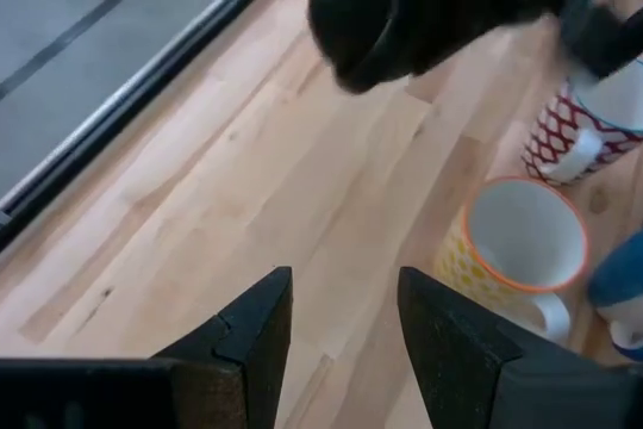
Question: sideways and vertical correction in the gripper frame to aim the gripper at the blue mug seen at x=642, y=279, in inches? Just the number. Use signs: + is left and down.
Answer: [-8.8, 3.1]

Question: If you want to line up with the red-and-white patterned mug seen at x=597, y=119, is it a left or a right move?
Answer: right

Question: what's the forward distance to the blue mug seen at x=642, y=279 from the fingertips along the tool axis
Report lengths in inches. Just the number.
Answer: 5.8

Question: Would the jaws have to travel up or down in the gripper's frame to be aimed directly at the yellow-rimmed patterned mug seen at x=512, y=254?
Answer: down

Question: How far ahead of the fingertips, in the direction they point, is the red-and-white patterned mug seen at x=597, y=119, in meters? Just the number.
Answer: 0.214

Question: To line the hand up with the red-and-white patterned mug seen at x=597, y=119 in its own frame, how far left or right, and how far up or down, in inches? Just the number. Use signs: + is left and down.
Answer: [-8.3, -1.0]

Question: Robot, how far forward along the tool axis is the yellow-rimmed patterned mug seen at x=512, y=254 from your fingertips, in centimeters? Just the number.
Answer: 20.7

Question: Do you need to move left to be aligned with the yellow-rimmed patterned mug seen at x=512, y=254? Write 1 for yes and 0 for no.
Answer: 0

